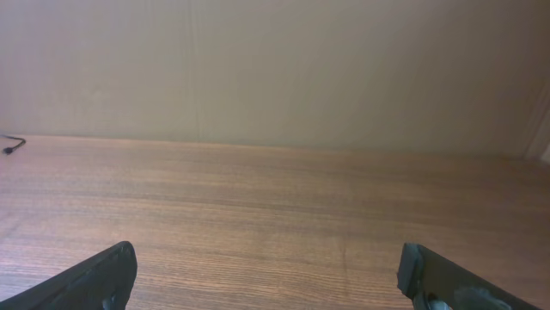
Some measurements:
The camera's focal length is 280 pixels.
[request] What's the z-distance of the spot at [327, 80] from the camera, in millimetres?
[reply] Maybe 576 mm.
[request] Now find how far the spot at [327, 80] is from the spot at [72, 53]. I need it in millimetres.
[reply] About 551 mm.
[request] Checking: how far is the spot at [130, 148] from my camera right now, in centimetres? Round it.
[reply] Close to 61 cm.
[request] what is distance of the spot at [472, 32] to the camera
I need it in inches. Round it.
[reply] Depth: 20 in.
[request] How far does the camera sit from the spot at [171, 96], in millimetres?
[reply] I'd say 619 mm.
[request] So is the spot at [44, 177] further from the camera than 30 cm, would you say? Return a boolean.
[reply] true
